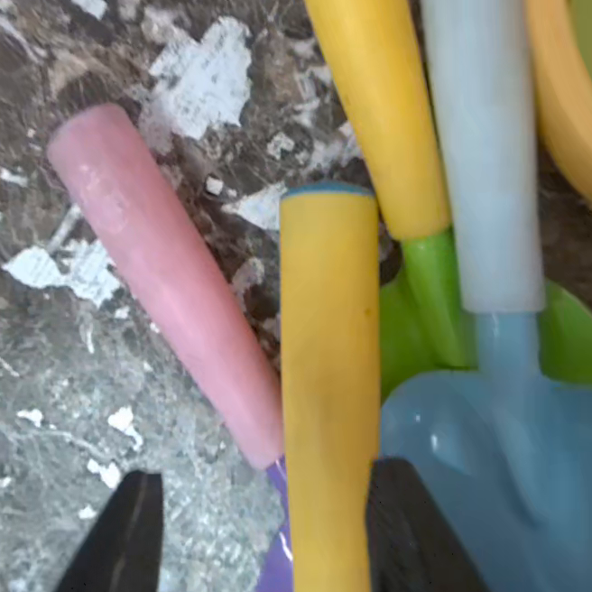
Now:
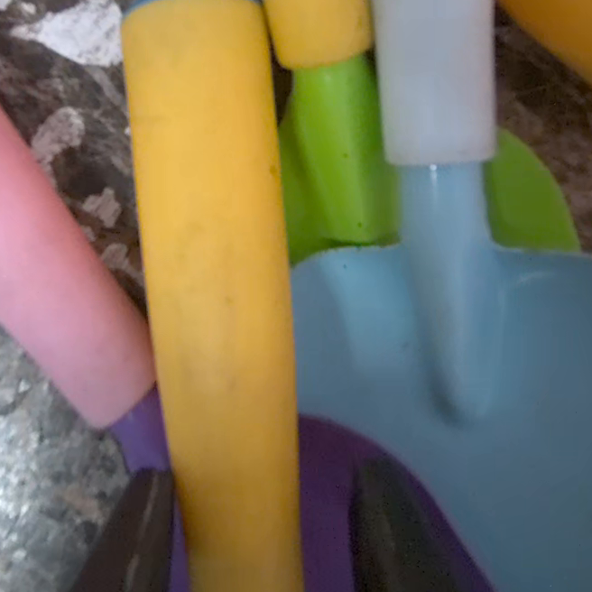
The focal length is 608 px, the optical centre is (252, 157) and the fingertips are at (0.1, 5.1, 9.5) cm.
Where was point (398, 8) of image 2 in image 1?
[462, 204]
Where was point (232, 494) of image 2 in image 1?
[324, 532]
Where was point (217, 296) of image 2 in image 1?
[321, 389]
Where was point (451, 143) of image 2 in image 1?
[505, 299]
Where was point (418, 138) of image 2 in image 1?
[482, 294]
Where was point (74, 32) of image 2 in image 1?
[260, 208]
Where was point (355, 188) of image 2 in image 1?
[448, 325]
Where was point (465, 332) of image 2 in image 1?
[526, 443]
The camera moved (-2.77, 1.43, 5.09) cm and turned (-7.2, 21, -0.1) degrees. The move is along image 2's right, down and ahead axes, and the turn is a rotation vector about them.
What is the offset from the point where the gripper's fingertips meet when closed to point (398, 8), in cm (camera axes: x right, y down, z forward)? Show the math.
Same point in image 1: (462, 204)
Lens distortion: small
Corrected for the turn = (462, 204) rotated by (7.2, -21, 0.1) degrees = (231, 126)
Parallax in x = 231 - 398 = -167 px
Pixels from centre = 231 - 252 = -21 px
Depth = (focal length · move right - pixels from centre · move ahead) / parallax = (608 · (-2.77) - (-21) · 5.09) / (-167) = (-1684.16 - (-106.89)) / (-167) = -1577.27 / (-167) = 9.4 cm
Right of the camera = (x - centre x) · depth / focal length = (398 - 252) · 9.4 / 608 = 2.3 cm
Down from the camera = (y - centre y) · depth / focal length = (8 - 157) · 9.4 / 608 = -2.3 cm
From the fingertips = (right, down, depth) - fingertips = (2.3, -2.3, 9.4) - (0.1, 5.1, 9.5) = (2.2, -7.4, -0.1) cm
Between the fingers? no
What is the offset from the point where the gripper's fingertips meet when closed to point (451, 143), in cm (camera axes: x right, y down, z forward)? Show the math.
Same point in image 1: (505, 299)
Lens distortion: small
Corrected for the turn = (505, 299) rotated by (7.2, -21, 0.1) degrees = (266, 212)
Parallax in x = 266 - 451 = -185 px
Pixels from centre = 266 - 252 = 14 px
Depth = (focal length · move right - pixels from centre · move ahead) / parallax = (608 · (-2.77) - 14 · 5.09) / (-185) = (-1684.16 - 71.26) / (-185) = -1755.42 / (-185) = 9.5 cm
Right of the camera = (x - centre x) · depth / focal length = (451 - 252) · 9.5 / 608 = 3.1 cm
Down from the camera = (y - centre y) · depth / focal length = (143 - 157) · 9.5 / 608 = -0.2 cm
From the fingertips = (right, down, depth) - fingertips = (3.1, -0.2, 9.5) - (0.1, 5.1, 9.5) = (3.0, -5.3, 0.0) cm
Between the fingers? no
